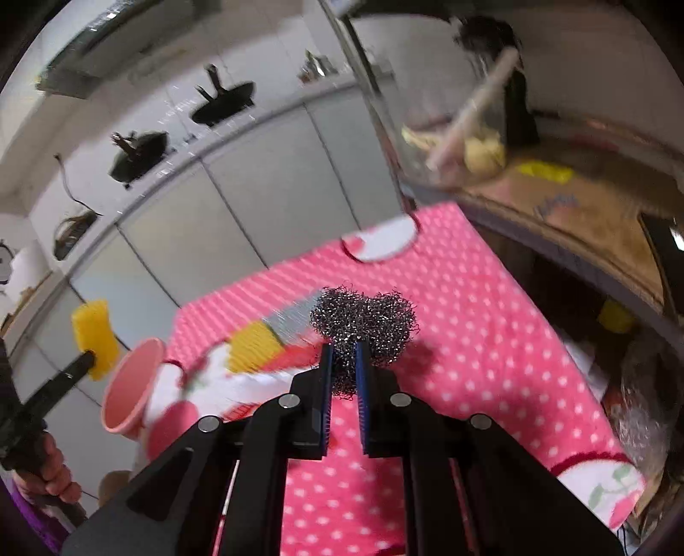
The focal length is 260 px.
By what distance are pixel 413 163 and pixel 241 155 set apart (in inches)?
23.08

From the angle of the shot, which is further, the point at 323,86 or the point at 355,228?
the point at 355,228

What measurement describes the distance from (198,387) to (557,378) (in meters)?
0.386

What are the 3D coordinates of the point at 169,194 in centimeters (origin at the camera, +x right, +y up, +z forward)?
(-57.4, 29.1, 70.3)

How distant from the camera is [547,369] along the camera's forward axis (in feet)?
0.498

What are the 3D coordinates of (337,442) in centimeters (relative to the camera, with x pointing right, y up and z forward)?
(-0.5, -13.1, 18.7)

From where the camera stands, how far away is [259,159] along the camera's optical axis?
77.6cm

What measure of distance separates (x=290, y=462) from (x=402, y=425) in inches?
6.69

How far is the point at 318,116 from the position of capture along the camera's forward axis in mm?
772

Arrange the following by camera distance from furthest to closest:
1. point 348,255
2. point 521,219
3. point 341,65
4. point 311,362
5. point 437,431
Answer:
point 341,65 > point 348,255 > point 521,219 > point 311,362 > point 437,431

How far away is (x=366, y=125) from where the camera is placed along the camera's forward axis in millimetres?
847

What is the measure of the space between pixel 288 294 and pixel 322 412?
296mm

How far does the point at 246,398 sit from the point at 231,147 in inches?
31.54

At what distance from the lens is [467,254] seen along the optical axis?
28.4 centimetres

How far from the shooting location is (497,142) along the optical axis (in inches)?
12.39

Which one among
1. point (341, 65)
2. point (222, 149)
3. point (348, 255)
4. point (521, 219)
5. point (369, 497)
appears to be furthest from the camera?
point (341, 65)

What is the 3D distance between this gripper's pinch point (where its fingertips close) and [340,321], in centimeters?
2.9

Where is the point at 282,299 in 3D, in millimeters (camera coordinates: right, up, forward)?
(-84, -24, 358)

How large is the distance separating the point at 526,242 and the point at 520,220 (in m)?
0.032

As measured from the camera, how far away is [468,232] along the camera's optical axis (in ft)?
1.005

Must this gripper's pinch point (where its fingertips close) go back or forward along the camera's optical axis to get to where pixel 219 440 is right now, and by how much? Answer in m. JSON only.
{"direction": "back", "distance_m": 0.071}

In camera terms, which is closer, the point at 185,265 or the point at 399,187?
the point at 399,187

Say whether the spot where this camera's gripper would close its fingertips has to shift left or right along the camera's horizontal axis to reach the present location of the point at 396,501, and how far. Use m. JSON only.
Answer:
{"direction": "right", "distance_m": 0.036}

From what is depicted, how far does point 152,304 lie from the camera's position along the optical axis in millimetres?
839

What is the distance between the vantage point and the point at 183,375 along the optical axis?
313mm

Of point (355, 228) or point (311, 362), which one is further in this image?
point (355, 228)

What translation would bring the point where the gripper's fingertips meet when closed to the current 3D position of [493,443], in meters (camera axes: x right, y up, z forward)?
(0.039, -0.006, -0.078)
